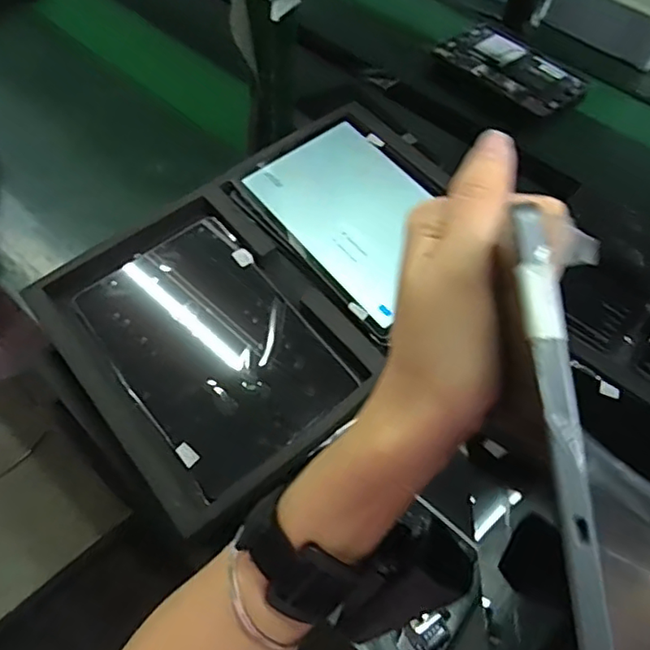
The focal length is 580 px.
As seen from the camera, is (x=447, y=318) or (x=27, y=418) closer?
(x=447, y=318)

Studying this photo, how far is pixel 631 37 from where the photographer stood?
1.201m

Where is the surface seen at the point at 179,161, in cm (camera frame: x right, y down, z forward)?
(-24.4, -27.4, 97.5)

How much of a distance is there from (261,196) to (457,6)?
1.036 m

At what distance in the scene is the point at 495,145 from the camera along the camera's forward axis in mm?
210

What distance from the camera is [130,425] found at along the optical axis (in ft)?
1.690

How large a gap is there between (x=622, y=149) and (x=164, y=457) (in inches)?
48.66

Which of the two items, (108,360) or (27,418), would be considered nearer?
(108,360)

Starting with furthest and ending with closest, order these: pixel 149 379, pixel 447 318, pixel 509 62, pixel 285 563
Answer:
pixel 509 62, pixel 149 379, pixel 285 563, pixel 447 318

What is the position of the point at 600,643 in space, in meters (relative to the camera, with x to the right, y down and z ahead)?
(0.062, 0.072, 0.132)

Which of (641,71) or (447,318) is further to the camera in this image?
(641,71)

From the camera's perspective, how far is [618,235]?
2.750 ft

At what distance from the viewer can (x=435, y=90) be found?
1.085 meters

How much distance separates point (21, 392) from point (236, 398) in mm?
1216

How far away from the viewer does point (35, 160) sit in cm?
94.1

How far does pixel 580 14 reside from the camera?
4.128 feet

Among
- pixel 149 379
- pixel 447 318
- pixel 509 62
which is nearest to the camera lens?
pixel 447 318

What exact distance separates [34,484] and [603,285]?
1.230 metres

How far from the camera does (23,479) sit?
1316 mm

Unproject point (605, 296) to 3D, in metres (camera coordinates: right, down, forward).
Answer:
(0.378, -0.038, 0.784)

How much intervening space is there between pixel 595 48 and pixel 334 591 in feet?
4.494

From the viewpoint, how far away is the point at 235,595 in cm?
24.7

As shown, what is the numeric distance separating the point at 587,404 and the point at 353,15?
862mm
